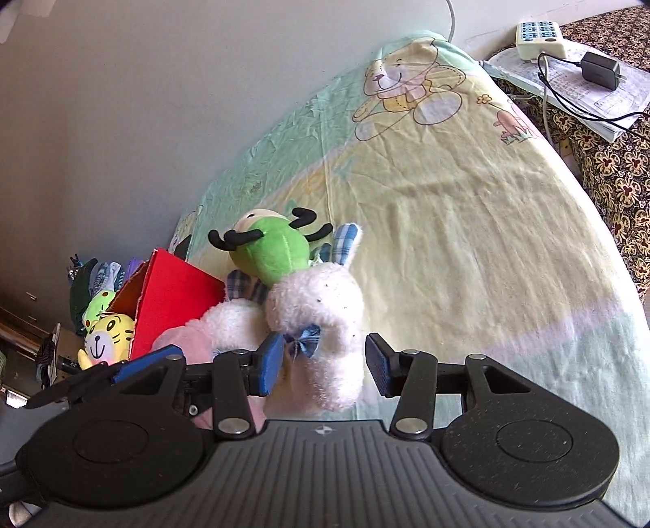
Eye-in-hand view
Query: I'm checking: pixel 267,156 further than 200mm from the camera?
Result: Yes
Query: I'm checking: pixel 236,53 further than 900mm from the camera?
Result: No
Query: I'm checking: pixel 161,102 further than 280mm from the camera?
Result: Yes
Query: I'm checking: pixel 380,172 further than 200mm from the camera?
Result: Yes
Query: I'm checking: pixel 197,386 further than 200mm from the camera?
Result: No
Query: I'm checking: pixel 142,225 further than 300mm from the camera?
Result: Yes
